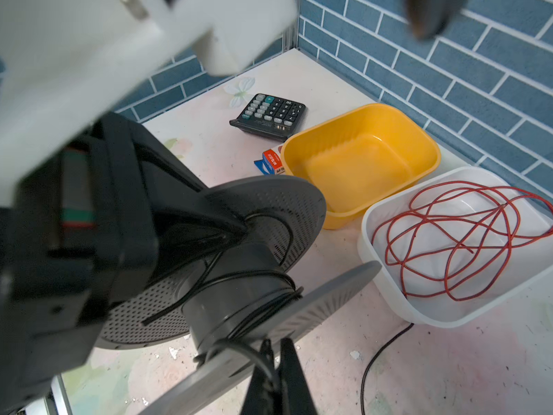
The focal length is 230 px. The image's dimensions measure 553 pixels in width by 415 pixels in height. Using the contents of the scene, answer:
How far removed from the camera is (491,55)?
0.389m

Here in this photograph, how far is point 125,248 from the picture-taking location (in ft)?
0.183

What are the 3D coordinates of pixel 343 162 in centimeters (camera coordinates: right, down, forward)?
(12.9, -8.0, 45.4)

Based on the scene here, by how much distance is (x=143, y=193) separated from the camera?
0.072 m

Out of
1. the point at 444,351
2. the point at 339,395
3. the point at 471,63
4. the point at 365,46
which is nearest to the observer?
the point at 339,395

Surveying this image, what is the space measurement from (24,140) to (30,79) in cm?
1.2

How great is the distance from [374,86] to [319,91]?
135 millimetres

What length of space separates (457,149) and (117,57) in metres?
0.618

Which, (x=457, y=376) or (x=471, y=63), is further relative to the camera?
(x=471, y=63)

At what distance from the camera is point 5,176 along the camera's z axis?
0.051 meters

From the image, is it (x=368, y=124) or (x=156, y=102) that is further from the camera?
(x=156, y=102)

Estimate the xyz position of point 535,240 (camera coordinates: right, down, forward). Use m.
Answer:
(0.347, 0.041, 0.314)

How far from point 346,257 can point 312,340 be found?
4.94 inches

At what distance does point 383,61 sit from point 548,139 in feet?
1.043

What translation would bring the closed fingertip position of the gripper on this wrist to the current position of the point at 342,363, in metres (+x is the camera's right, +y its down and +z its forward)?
(0.086, 0.132, 0.200)

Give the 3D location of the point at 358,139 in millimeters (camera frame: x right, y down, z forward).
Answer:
(166, -127, 479)

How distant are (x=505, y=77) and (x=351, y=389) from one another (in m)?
0.502

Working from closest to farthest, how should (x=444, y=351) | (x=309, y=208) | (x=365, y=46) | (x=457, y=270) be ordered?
(x=309, y=208) → (x=444, y=351) → (x=457, y=270) → (x=365, y=46)

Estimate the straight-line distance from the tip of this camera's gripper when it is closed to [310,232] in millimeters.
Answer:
123

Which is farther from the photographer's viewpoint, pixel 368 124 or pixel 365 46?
pixel 365 46

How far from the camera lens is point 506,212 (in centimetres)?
34.2

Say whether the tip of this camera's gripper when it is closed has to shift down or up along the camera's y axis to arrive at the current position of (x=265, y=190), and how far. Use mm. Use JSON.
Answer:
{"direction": "up", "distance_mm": 63}

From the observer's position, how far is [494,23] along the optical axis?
36.9 centimetres

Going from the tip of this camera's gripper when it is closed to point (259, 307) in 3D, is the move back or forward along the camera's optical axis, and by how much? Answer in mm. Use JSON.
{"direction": "forward", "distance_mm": 48}

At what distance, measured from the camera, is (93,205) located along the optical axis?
0.194 feet

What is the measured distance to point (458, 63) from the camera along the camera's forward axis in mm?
428

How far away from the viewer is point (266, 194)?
0.451ft
